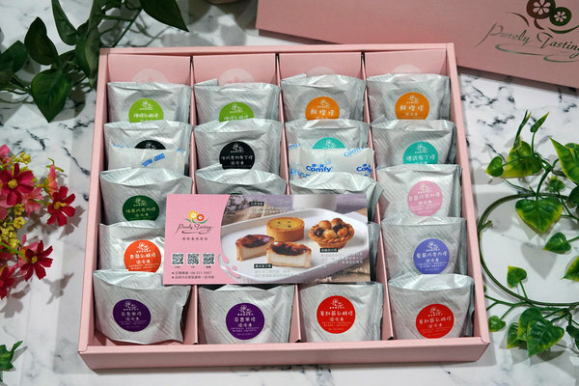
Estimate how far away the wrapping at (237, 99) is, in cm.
103.8
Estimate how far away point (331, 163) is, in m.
0.997
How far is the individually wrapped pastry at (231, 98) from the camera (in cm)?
103.8
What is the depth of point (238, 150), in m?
0.999
